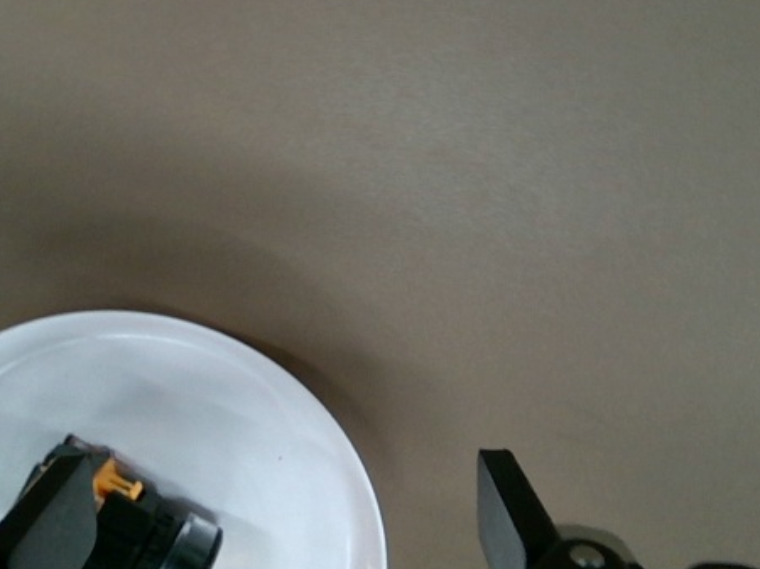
1. Say the depth of the white plate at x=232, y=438.
Roughly 0.235 m.
2. sideways offset the white plate vs gripper
For the white plate: 0.023 m to the left.
